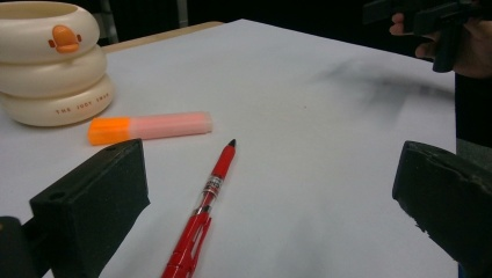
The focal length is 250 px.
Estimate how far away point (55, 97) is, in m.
0.23
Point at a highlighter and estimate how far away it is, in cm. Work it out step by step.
Location: (111, 130)
Endpoints: (88, 131), (211, 124)
Size in the image = √((211 - 88)² + (131 - 124)²) = 123 px
Actual size ≈ 11.2 cm
Distance = focal length · actual size / size in the image = 250 · 11.2 / 123 = 22.8 cm
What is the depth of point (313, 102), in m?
0.33
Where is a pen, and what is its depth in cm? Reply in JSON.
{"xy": [183, 260], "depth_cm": 14.6}
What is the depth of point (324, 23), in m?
1.08
